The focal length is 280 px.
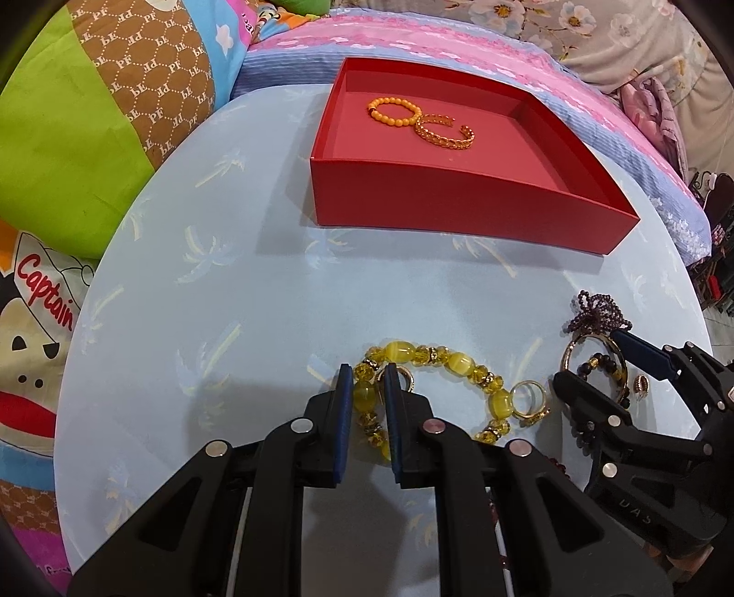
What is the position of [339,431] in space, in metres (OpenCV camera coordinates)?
(-0.008, 0.040, 0.078)

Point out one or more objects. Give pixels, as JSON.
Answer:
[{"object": "small ring", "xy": [407, 377]}, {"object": "gold ring", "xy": [529, 399]}, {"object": "yellow bead bracelet", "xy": [458, 362]}]

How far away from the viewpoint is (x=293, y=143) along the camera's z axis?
212 mm

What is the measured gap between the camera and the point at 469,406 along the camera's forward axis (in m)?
0.122

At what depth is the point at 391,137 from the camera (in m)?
0.221

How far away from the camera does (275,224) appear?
16.5cm

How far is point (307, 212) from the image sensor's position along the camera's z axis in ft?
0.563

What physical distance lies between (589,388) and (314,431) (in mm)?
129

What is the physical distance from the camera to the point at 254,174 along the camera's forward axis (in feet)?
0.619

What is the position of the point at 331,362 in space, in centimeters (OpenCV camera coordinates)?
(-1.6, 3.0, 12.9)

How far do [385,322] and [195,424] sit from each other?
10.8 centimetres

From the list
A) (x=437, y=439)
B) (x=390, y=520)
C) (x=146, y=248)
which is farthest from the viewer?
(x=146, y=248)

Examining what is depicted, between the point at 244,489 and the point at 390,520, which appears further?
the point at 390,520

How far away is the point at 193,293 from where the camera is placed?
0.139 metres

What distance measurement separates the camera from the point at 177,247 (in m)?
0.153

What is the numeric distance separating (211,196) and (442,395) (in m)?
0.199

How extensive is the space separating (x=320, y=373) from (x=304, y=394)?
12 millimetres

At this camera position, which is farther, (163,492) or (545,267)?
(545,267)
